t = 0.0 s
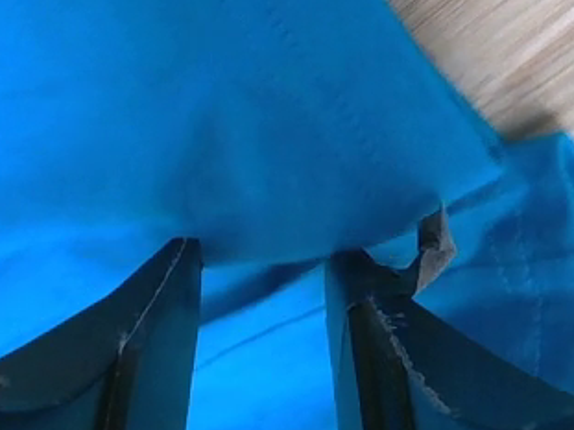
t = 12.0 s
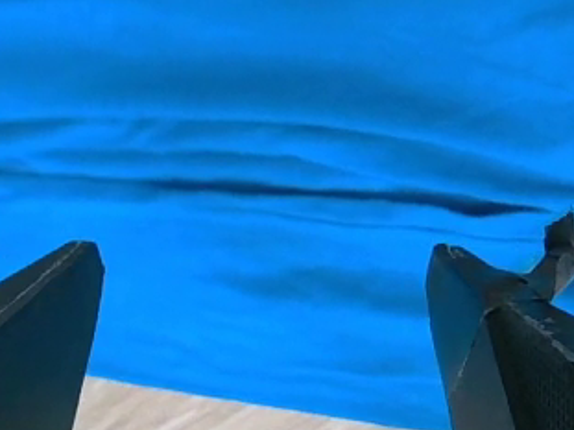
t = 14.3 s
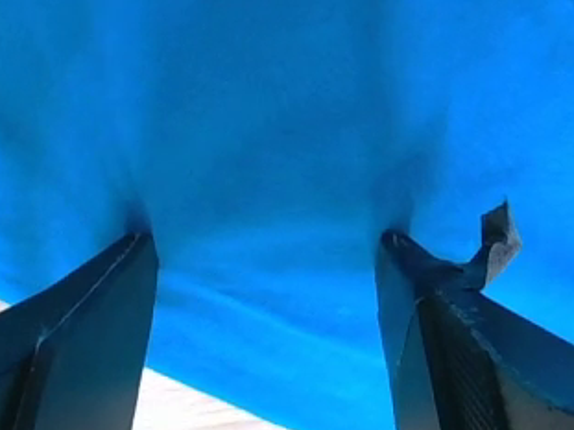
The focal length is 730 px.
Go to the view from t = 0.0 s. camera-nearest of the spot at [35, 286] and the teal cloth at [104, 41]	teal cloth at [104, 41]
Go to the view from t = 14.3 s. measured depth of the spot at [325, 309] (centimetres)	15
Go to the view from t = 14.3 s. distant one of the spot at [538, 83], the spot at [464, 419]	spot at [538, 83]
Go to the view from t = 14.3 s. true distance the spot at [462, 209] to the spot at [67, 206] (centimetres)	8
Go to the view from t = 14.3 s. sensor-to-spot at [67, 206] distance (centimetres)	14
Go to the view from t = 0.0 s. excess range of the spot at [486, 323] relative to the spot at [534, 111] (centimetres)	2
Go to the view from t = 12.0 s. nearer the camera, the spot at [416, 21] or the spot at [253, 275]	spot at [416, 21]
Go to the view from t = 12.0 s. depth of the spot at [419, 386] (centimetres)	32
